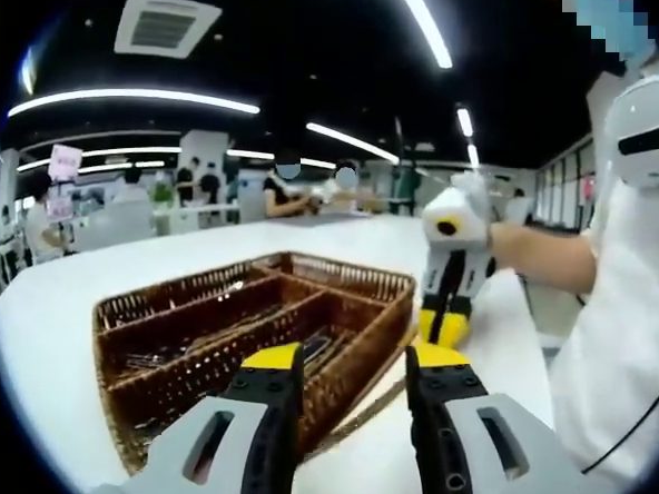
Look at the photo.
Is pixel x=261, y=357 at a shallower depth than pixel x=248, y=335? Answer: Yes.
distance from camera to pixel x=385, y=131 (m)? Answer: Approx. 4.10 metres.
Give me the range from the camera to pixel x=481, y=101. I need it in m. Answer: Approx. 2.49 metres.
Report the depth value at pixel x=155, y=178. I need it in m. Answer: Approx. 2.96 metres.
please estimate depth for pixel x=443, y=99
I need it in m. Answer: Approx. 2.77 metres.
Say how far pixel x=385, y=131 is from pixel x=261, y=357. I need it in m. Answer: Approx. 4.74 metres.
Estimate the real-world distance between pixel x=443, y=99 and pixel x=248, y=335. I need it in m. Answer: Approx. 3.91 metres.
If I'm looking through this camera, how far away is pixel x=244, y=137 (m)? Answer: Approx. 3.78 metres.
